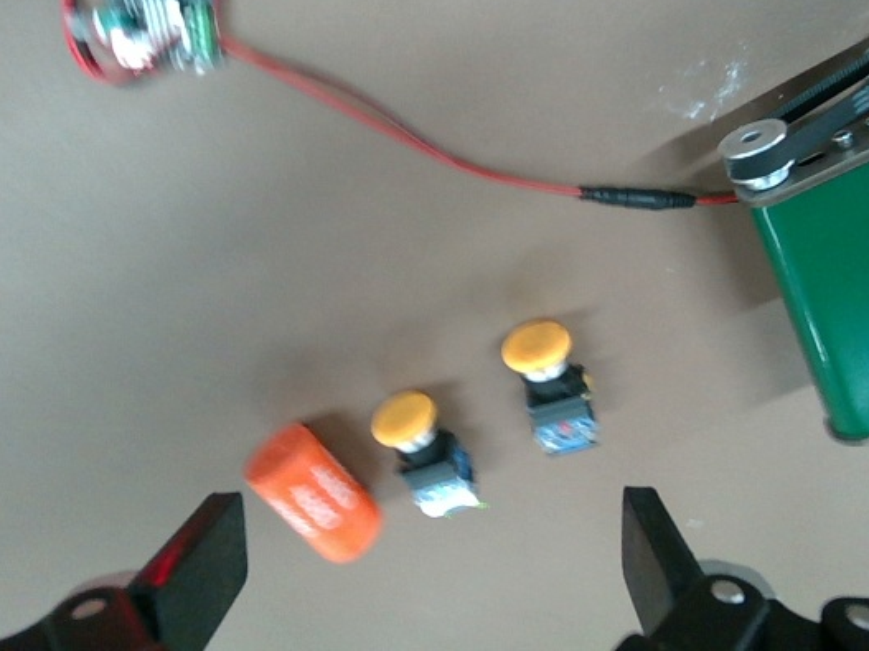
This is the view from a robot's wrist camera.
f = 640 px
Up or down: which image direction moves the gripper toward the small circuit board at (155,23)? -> up
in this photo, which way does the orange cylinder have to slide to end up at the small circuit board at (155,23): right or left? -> left
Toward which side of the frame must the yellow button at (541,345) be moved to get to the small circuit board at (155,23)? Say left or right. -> left
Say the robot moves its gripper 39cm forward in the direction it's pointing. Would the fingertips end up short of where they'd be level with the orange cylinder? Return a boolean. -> false
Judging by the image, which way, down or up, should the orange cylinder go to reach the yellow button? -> up
